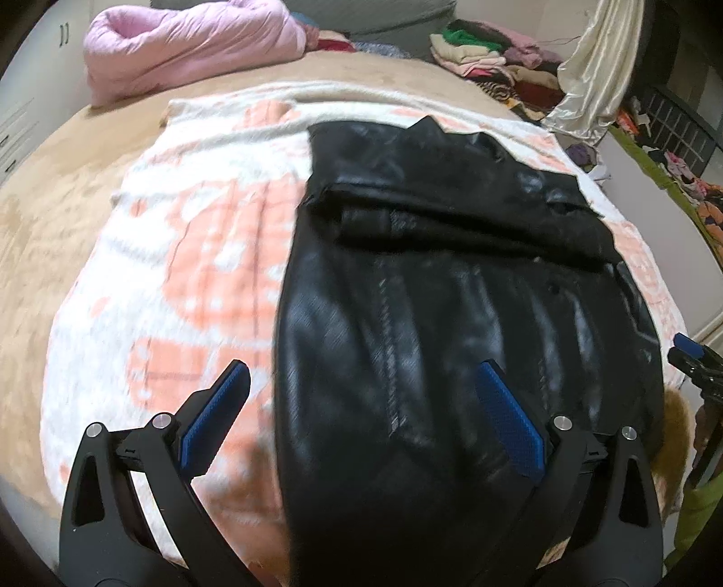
estimated 3D distance, the blanket at pixel x=181, y=253 to point x=378, y=266 - 16 cm
pixel of the jacket - x=452, y=294
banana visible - N
